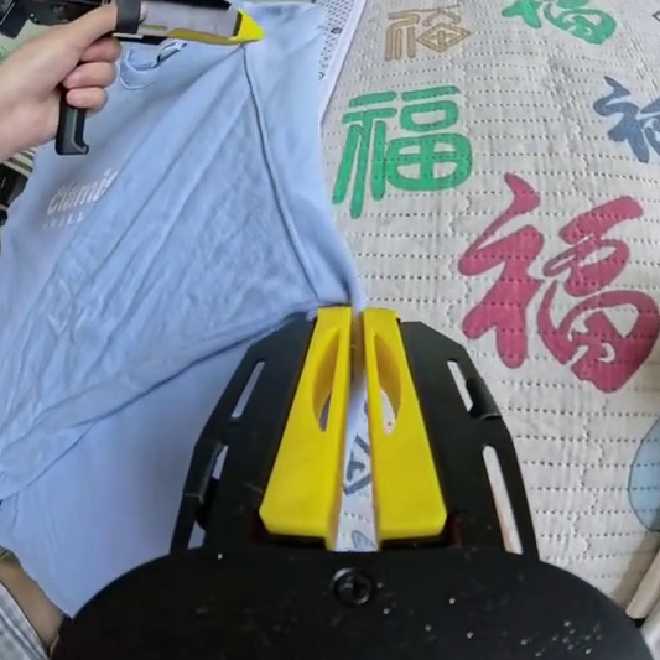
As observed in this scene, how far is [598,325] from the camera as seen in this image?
154mm

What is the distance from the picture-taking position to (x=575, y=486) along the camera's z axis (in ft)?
0.487

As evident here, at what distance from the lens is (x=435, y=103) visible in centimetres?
21.3

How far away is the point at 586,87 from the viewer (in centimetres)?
16.8

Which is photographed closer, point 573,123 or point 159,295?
point 573,123

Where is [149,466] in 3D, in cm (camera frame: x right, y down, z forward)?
(-13.6, 10.0, 23.2)

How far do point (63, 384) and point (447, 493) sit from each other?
345 mm

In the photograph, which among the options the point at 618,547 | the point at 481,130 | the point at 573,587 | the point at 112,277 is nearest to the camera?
the point at 573,587

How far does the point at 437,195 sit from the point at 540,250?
7.3 cm

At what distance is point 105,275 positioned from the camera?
271 millimetres

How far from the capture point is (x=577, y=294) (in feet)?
0.528

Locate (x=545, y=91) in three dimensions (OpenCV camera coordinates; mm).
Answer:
(149, -170, 181)

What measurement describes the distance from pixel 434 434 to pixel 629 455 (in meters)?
0.159

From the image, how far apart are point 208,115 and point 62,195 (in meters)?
0.259

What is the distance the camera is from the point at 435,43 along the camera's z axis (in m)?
0.221

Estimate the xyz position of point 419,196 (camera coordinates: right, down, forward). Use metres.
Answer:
(0.056, -0.086, 0.208)

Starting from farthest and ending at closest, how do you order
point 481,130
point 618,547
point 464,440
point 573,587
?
point 481,130 > point 618,547 > point 464,440 > point 573,587

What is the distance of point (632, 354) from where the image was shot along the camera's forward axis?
0.144 meters

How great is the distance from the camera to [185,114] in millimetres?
270

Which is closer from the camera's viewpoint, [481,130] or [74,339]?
[481,130]

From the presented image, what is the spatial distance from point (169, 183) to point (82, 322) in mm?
146

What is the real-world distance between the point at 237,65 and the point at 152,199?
0.481 ft

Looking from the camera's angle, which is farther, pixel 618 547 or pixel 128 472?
pixel 128 472
